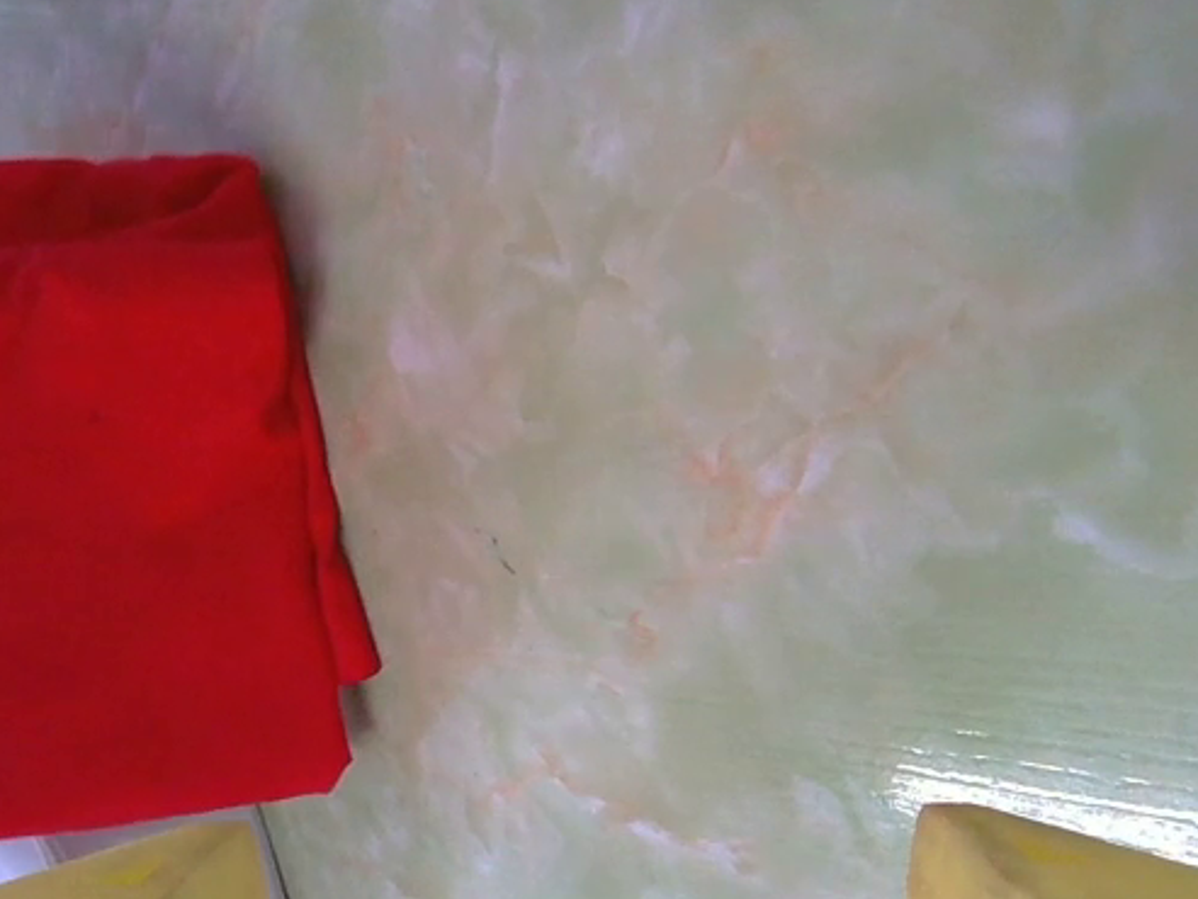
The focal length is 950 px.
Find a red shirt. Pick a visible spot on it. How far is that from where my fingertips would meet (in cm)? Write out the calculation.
Where the fingertips would meet: pixel (586, 857), depth: about 9.3 cm
Red shirt: pixel (30, 489), depth: about 27.3 cm
Ahead = object depth - fingertip depth = 27.3 - 9.3 = 18.0 cm
Right of the fingertips: about -15.8 cm
Down from the fingertips: about -3.6 cm
Straight-line distance = sqrt(ahead^2 + right^2 + down^2) = sqrt(18.0^2 + (-15.8)^2 + (-3.6)^2) = 24.2 cm
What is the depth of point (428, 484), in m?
0.281
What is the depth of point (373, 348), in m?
0.283
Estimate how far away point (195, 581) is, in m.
0.298
